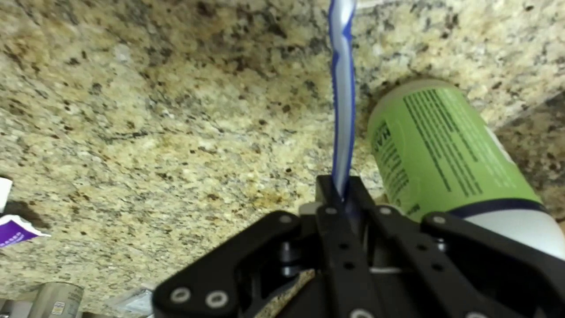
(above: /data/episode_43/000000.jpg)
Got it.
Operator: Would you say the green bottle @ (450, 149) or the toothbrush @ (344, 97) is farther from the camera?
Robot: The green bottle
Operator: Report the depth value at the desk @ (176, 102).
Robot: 216 millimetres
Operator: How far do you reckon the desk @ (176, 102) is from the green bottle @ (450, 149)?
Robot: 168 millimetres
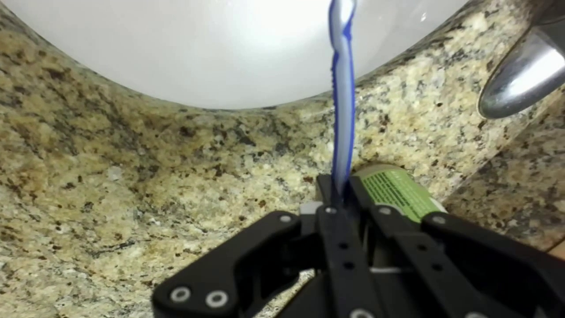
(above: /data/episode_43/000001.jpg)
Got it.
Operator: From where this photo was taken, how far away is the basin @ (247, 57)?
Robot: 209 millimetres
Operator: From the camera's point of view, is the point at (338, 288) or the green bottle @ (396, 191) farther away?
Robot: The green bottle @ (396, 191)
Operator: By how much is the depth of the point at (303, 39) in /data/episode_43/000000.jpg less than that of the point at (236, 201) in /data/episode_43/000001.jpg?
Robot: 58 millimetres
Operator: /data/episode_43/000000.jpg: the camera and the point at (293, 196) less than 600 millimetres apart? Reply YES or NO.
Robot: YES
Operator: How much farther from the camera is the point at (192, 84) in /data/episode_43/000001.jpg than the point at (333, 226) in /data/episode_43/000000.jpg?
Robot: 97 millimetres
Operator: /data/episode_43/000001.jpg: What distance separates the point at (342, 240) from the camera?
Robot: 101 millimetres
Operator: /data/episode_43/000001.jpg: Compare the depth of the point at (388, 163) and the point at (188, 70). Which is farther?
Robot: The point at (388, 163)
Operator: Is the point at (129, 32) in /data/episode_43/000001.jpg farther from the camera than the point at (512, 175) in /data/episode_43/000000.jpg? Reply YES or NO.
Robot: YES
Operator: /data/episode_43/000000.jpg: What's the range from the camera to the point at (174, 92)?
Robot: 212 millimetres
